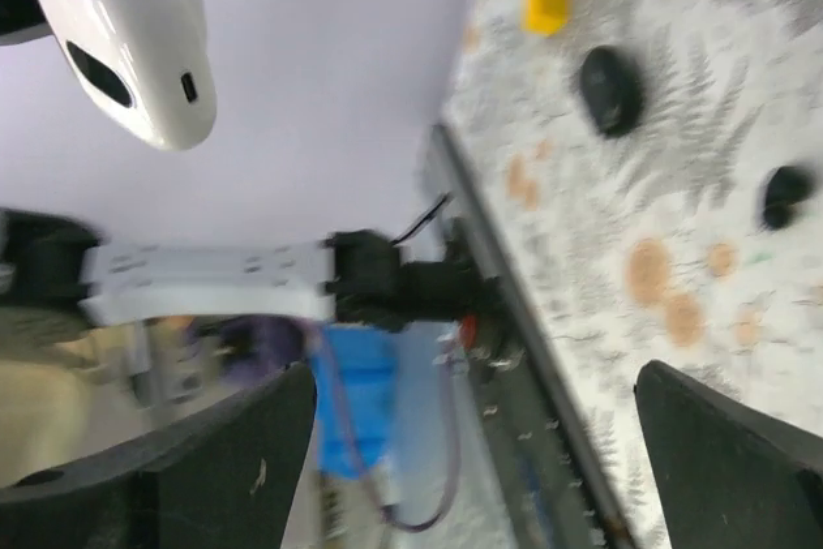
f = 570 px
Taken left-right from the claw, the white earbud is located 7 centimeters left.
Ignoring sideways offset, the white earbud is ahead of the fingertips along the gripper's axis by 4 centimeters.
